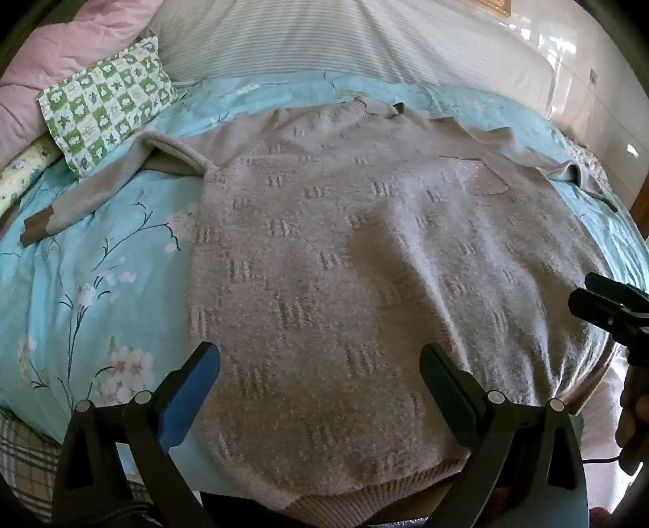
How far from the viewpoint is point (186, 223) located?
0.689ft

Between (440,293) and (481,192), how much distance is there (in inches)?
7.23

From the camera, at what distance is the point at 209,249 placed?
0.183 meters

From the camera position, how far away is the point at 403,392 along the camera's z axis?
13.1 cm

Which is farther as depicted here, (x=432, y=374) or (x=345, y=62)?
(x=345, y=62)

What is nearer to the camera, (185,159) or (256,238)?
(256,238)

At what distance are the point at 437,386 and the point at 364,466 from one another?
0.068 metres

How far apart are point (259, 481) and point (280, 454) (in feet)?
0.073

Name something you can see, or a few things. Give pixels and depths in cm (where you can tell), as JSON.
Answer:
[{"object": "beige knitted sweater", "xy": [345, 264], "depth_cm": 18.0}, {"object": "light blue flowered bedspread", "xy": [101, 276]}, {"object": "pink quilt", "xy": [53, 53]}, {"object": "striped white cover", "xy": [345, 36]}]

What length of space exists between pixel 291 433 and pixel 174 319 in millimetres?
110

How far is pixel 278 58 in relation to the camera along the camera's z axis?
1.448 ft

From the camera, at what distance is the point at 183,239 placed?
19.8 centimetres

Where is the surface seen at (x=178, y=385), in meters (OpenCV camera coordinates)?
(-0.049, 0.039, 0.072)

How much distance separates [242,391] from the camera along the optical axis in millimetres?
131

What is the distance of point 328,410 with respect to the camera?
0.127m

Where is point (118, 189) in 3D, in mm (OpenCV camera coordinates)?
(-269, -113, 242)

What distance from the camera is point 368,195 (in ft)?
0.744

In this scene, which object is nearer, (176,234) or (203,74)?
(176,234)
